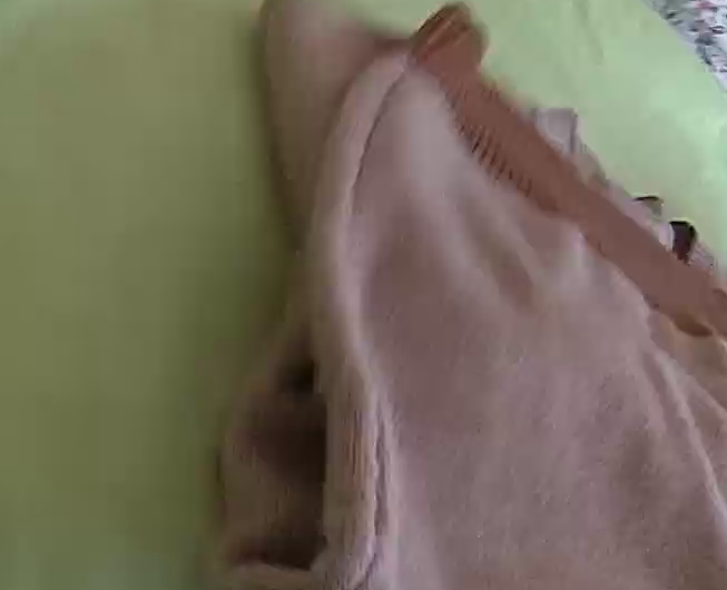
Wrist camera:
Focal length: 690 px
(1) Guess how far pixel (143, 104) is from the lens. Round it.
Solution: ~20 centimetres.
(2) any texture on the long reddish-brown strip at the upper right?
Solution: Yes, part of it has a row of fine parallel ridges, like ribbing or comb teeth.
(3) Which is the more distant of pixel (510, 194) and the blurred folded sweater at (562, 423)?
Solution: Pixel (510, 194).
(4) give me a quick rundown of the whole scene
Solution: A pinkish-tan garment lies loosely on a plain light green surface, with a reddish-brown strip along its upper right edge. Some small pale and dark bits show beyond the strip, and a speckled area is visible in the top right corner. The image is fairly blurry.
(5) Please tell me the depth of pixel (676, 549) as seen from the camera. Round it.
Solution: ~21 centimetres.
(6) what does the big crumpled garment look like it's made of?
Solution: It looks like a soft knitted fabric.
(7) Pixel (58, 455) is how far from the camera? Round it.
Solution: ~13 centimetres.
